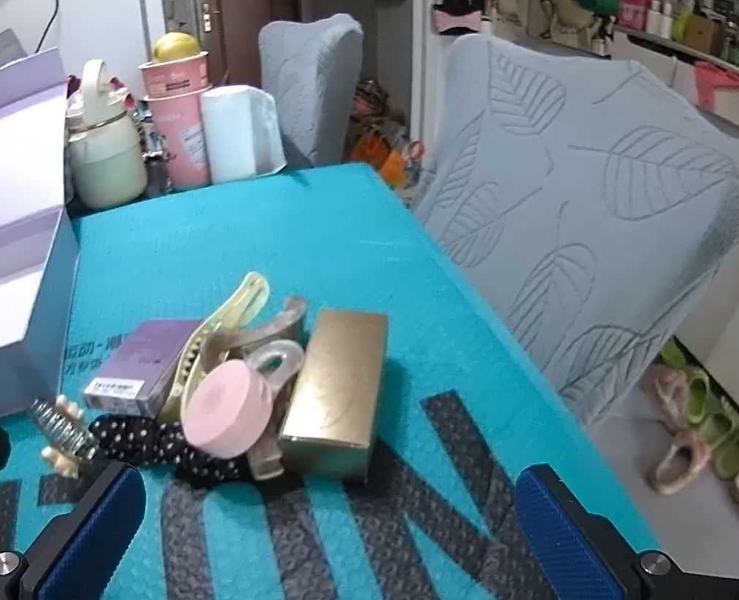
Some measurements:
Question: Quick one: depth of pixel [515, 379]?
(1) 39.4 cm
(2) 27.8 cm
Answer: 2

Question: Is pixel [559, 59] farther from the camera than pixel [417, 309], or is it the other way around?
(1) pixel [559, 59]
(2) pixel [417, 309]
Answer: 1

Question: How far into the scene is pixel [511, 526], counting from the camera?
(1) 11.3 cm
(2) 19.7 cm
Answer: 2

